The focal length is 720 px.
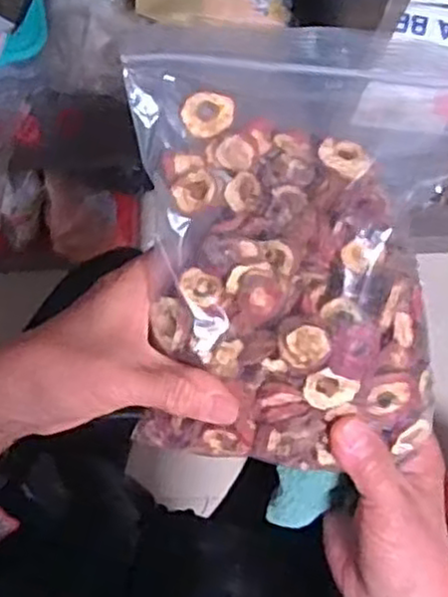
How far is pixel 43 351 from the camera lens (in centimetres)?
32.1

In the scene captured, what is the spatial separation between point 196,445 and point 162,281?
0.272 ft

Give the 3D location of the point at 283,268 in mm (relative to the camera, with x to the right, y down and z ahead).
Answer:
(26, -14, 327)

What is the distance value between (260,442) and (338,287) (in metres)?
0.081

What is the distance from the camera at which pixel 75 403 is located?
315mm

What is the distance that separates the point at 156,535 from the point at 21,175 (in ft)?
1.735

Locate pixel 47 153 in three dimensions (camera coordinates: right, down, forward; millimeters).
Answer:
(-211, -174, 837)

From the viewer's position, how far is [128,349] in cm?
32.1

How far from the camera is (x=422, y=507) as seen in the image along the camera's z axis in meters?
0.358

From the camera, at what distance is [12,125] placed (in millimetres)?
712

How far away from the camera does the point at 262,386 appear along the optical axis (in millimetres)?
325

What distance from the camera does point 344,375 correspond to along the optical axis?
1.040 ft

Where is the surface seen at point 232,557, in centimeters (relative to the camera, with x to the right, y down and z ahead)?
(0.4, 15.9, 45.9)

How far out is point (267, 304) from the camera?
32.2 cm

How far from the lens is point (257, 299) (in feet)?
1.058
